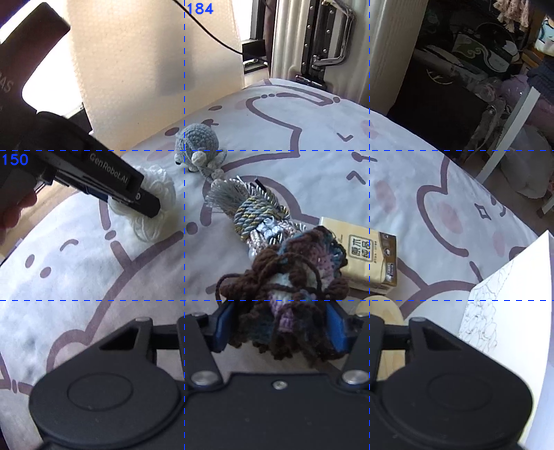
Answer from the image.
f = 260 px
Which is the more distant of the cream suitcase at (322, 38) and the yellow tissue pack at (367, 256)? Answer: the cream suitcase
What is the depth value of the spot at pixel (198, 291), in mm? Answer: about 201 mm
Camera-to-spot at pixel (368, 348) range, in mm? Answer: about 69 mm
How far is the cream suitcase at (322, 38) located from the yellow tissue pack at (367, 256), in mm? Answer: about 409 mm
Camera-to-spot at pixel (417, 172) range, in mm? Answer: about 318 mm
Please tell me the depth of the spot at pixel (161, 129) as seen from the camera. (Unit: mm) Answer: about 344 mm
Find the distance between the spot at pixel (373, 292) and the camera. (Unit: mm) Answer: about 214 mm
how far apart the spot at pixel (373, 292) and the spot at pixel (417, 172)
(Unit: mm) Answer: about 206 mm
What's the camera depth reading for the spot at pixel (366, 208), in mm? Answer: about 269 mm
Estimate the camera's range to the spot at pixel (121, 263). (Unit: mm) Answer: about 206 mm
